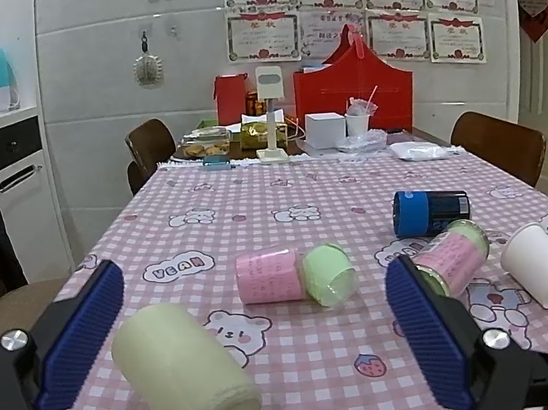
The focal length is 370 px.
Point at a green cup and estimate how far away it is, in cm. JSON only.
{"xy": [329, 275], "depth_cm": 35.8}
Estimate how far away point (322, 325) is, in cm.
34.7
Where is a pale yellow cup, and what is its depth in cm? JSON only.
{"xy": [186, 374], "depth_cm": 20.2}
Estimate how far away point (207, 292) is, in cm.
41.5
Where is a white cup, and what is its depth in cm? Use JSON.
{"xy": [531, 264], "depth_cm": 31.7}
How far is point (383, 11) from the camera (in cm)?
132.9
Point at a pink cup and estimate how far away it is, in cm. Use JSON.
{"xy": [267, 276], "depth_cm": 36.7}
